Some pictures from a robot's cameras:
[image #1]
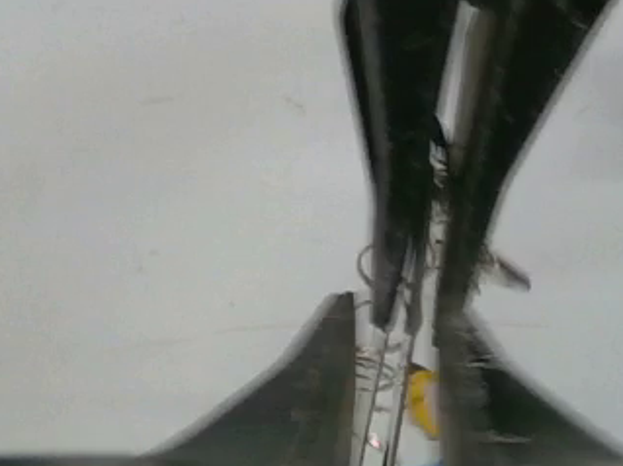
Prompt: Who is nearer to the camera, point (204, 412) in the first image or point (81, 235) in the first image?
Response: Point (204, 412) in the first image

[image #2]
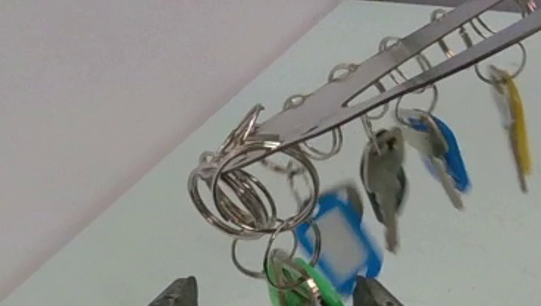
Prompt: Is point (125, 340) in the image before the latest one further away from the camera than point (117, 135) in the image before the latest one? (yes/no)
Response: No

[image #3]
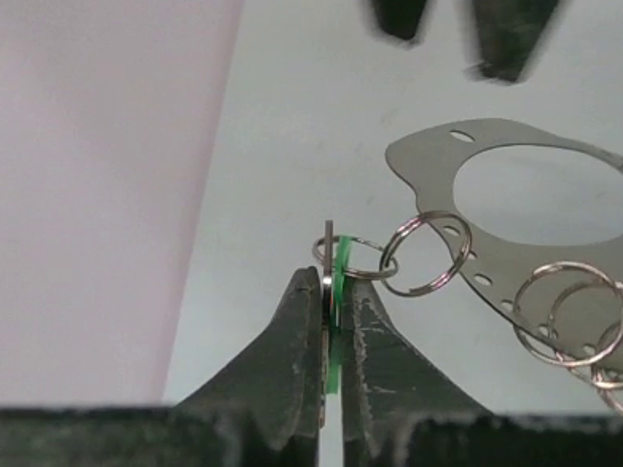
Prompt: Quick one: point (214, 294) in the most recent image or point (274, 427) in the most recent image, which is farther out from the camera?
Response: Point (214, 294) in the most recent image

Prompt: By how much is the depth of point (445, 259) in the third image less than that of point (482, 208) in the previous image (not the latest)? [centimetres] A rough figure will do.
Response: 11 centimetres

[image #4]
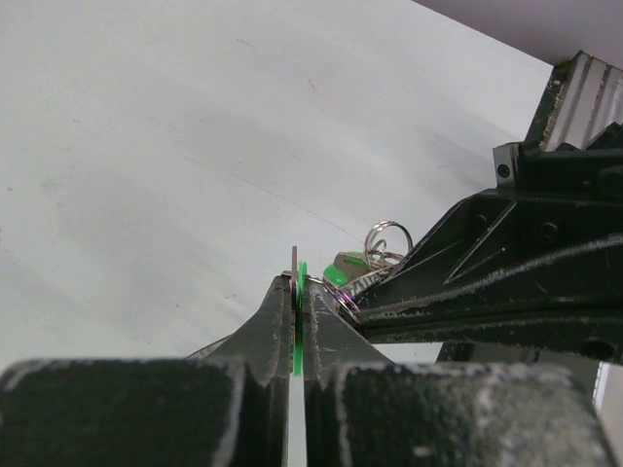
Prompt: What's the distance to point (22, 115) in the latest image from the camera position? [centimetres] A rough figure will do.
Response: 46 centimetres

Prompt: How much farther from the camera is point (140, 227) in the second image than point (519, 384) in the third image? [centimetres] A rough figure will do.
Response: 31 centimetres

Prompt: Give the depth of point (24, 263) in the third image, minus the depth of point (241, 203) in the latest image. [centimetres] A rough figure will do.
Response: 22 centimetres

